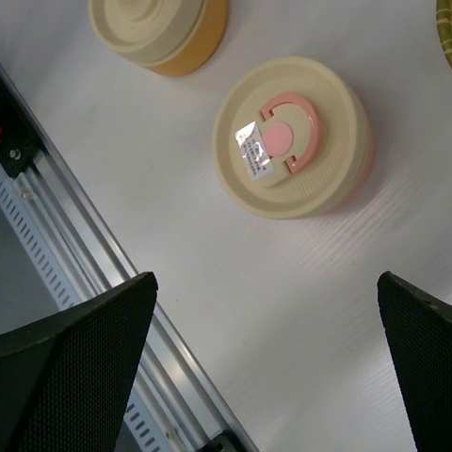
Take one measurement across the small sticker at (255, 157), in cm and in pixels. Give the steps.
True size ≈ 4.0 cm
Endpoints: (244, 126), (263, 176)
Size in the image = √((263 - 244)² + (176 - 126)²) = 53 px
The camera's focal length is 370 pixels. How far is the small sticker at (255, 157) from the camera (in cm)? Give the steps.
Distance = focal length × true size / size in the image = 370 × 4.0 / 53 = 27.9 cm
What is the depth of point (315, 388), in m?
0.327
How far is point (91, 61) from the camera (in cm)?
43.1
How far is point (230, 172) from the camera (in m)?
0.287
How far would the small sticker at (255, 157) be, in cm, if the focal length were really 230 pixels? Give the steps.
Distance = focal length × true size / size in the image = 230 × 4.0 / 53 = 17.4 cm
